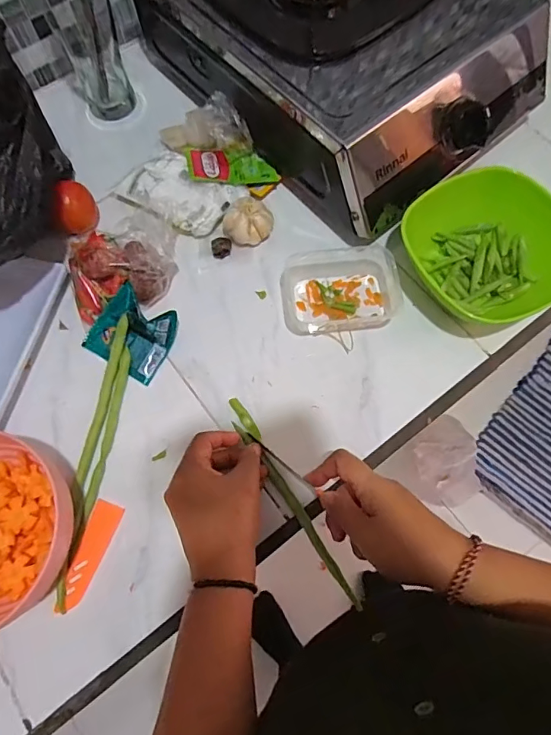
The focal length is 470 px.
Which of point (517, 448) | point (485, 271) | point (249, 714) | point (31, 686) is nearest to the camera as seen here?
point (249, 714)

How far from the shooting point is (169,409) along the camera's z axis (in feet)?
1.45

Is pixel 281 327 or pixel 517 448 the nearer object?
pixel 281 327

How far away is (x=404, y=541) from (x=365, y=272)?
269 millimetres

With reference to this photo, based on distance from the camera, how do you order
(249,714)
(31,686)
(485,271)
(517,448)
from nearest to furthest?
(249,714), (31,686), (485,271), (517,448)

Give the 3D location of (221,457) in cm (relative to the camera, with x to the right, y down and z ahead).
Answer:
(-4.6, 7.8, 40.6)

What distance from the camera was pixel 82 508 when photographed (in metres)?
0.41

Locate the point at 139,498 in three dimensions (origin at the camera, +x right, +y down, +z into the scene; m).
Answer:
(-0.119, 0.114, 0.410)

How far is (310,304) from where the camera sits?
473 millimetres

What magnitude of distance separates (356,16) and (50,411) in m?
0.51

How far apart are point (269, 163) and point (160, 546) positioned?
404 millimetres

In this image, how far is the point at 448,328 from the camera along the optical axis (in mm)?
463

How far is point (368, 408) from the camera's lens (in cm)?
43.9

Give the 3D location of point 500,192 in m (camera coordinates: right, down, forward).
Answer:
(0.221, -0.172, 0.461)

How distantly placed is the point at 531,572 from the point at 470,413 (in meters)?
0.97

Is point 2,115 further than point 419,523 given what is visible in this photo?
Yes

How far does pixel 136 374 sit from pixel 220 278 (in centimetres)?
13.0

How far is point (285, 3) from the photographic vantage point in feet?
1.59

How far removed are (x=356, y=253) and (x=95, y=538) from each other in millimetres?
362

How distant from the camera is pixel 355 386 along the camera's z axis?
1.462 ft

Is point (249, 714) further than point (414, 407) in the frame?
No

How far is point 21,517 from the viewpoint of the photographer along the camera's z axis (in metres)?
0.37

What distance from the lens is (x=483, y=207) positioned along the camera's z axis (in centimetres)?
47.9
